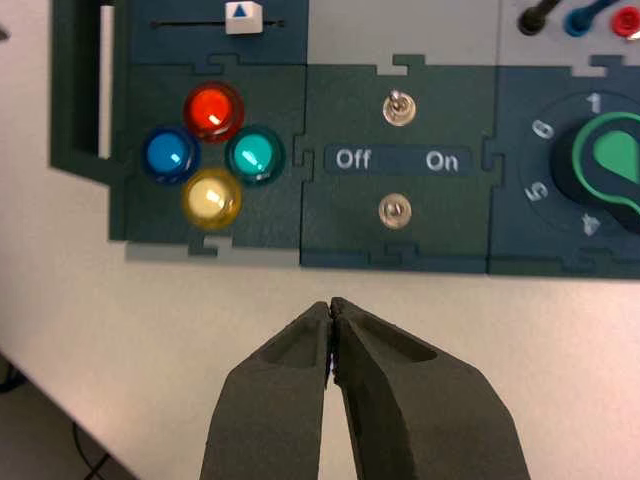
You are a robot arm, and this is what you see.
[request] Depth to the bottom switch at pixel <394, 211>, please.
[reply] 22.4 cm.
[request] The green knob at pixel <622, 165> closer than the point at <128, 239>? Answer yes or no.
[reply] Yes.
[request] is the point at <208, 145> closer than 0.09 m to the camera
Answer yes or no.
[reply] No.
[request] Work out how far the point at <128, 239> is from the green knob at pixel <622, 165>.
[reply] 25.1 cm.
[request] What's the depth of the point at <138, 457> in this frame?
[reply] 33.1 cm.
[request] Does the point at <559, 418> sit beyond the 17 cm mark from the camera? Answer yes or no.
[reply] Yes.
